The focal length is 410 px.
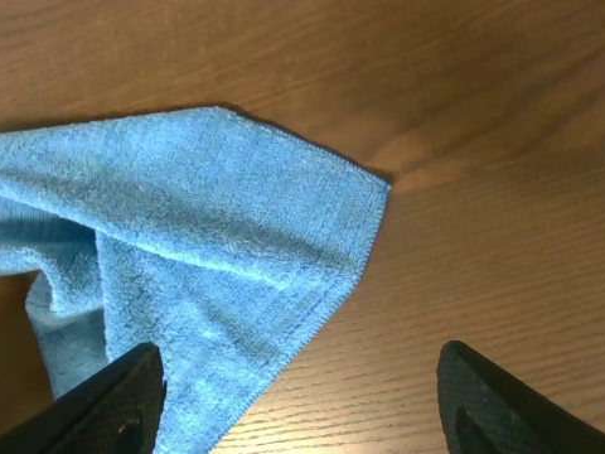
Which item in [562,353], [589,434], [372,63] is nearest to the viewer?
[589,434]

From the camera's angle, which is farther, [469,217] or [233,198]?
[233,198]

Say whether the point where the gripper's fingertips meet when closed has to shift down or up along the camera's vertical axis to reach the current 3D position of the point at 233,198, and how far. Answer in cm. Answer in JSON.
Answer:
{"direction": "up", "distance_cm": 5.3}

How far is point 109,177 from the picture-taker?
0.280 metres

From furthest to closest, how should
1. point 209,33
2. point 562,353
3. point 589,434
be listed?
point 209,33 > point 562,353 > point 589,434

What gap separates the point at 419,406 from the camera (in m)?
0.239

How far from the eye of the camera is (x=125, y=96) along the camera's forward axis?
11.59 inches

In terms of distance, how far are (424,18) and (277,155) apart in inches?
4.94

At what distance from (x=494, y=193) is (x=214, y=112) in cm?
18.5

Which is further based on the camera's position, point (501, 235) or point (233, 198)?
point (233, 198)

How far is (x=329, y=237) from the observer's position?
0.833 feet

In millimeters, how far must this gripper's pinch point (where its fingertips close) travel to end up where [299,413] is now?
178

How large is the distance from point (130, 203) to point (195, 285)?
0.229 feet

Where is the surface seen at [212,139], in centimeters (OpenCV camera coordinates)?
(-6.1, -5.9, 27.5)

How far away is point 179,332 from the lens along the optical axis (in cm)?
26.7

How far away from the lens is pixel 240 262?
253 mm

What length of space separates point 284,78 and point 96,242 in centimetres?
16.9

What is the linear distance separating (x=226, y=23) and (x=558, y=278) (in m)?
0.266

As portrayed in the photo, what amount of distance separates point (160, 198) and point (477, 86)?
212 mm

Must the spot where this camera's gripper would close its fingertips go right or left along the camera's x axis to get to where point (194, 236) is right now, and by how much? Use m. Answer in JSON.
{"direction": "left", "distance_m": 0.066}

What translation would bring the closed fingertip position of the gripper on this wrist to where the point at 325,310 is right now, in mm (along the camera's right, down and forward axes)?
(16, 17, 156)

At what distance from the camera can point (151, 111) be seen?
0.289 metres

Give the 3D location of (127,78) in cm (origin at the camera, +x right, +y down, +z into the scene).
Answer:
(-12.8, -10.8, 29.5)

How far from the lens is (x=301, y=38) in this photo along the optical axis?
0.271 metres

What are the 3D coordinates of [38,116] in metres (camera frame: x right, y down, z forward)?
(-0.203, -0.085, 0.308)

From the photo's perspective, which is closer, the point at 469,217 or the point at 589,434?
the point at 589,434

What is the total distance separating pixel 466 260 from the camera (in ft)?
0.787
